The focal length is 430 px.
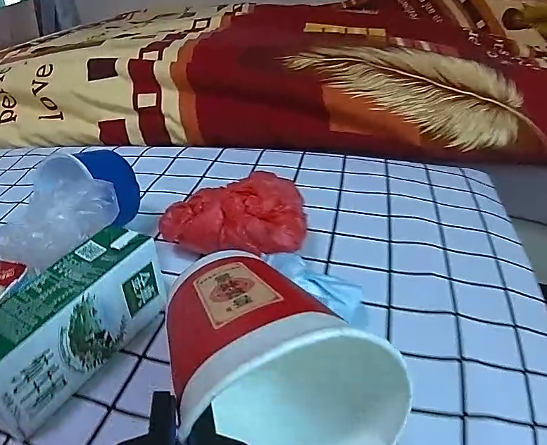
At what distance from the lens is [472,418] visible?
0.640 feet

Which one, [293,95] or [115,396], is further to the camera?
[293,95]

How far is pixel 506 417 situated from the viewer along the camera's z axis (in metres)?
0.193

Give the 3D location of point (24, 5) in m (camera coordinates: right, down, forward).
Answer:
(-1.556, -1.568, 2.327)

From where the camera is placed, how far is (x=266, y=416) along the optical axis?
0.145 meters

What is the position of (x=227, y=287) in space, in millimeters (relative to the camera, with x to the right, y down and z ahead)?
(-15, 21, 135)

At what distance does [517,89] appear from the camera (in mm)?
480

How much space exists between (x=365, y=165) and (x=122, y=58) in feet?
1.140

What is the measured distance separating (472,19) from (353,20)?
1.737 ft

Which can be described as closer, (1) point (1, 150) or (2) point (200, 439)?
(2) point (200, 439)

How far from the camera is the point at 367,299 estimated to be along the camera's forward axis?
0.276 meters

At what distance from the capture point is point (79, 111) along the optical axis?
21.58 inches

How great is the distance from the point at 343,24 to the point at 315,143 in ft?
1.475

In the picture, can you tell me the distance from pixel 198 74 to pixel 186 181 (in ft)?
0.575

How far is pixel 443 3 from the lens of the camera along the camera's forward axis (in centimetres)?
118.0

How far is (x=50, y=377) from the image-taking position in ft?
0.606

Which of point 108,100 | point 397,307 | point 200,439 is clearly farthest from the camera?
point 108,100

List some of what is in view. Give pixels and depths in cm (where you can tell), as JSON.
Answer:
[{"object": "bed", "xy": [312, 90], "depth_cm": 49.5}, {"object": "clear bag", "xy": [58, 217]}, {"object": "red plastic bag", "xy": [238, 217], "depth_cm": 28.5}, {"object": "green carton", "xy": [58, 329], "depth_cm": 18.7}, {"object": "red paper cup", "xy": [241, 315], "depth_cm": 11.8}, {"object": "pale blue bag", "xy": [326, 287]}]
